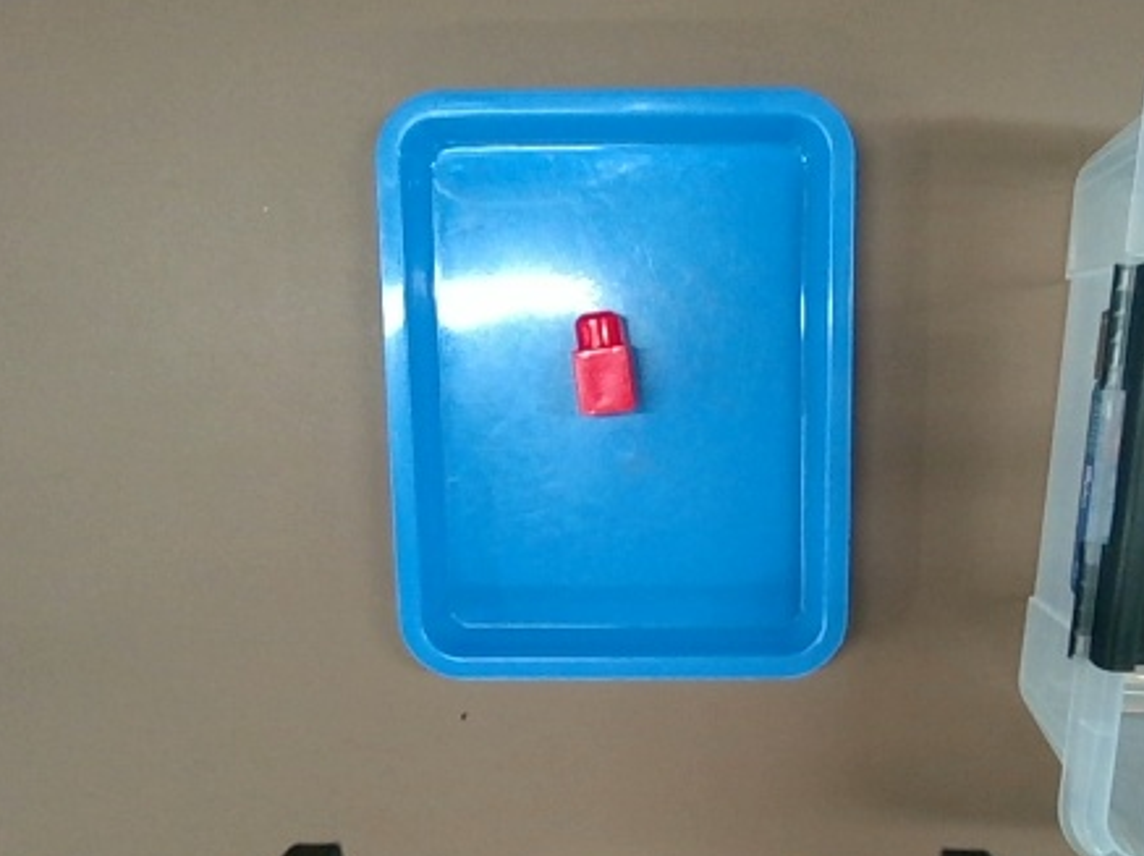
[request] Would shifting the small red block @ (606,370) a little to the right in the picture bring it closer to the black latch there?
[reply] Yes
[request] Does the black latch appear somewhere other than right of the photo's centre?
[reply] No
